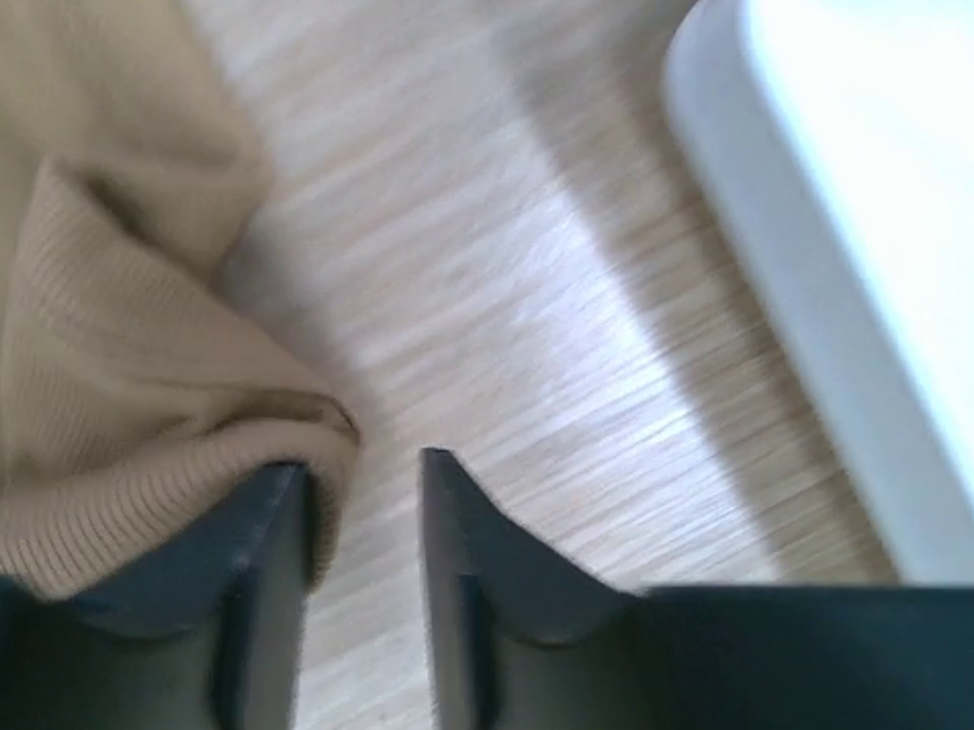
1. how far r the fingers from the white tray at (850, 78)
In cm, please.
10.9
